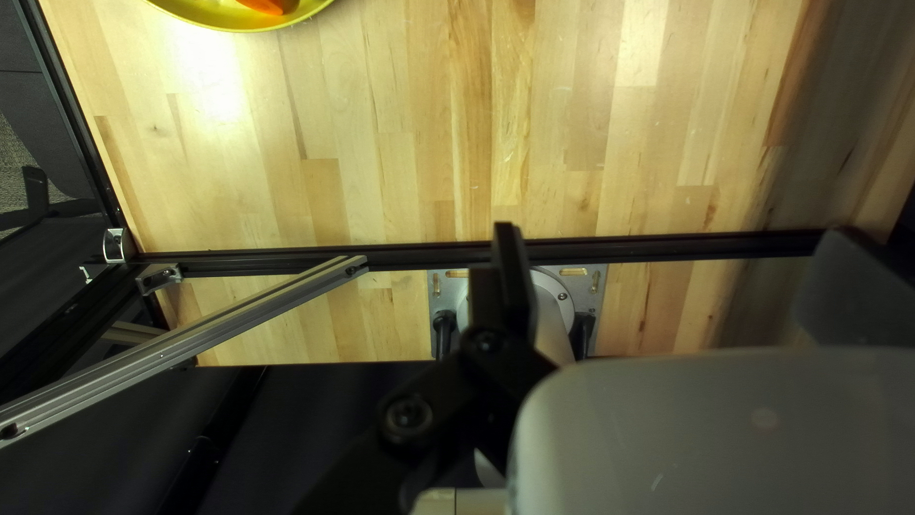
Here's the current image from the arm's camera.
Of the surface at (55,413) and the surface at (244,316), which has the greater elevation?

The surface at (55,413)

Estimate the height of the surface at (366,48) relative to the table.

Approx. 0.0 inches

